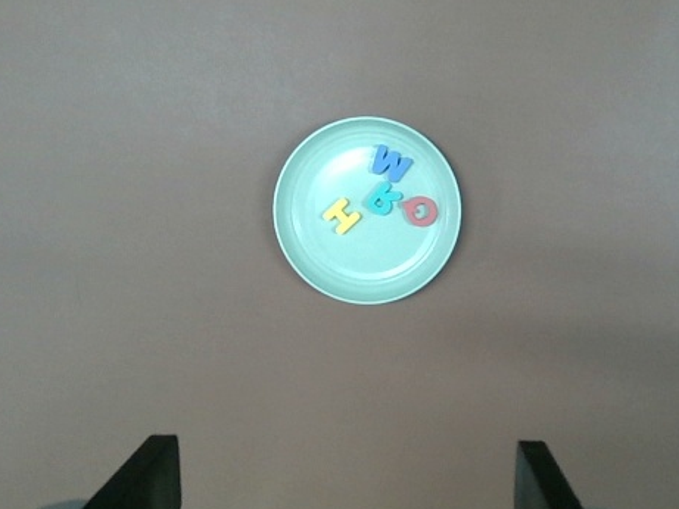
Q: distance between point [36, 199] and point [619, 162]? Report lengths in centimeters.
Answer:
~65.0 cm
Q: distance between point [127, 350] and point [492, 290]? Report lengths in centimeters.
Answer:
~43.2 cm
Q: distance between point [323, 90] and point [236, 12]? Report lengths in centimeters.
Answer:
~12.2 cm
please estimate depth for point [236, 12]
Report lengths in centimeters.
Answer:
~61.2 cm
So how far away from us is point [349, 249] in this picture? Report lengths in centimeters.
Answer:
~63.4 cm
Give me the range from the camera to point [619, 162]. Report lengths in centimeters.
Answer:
~58.9 cm
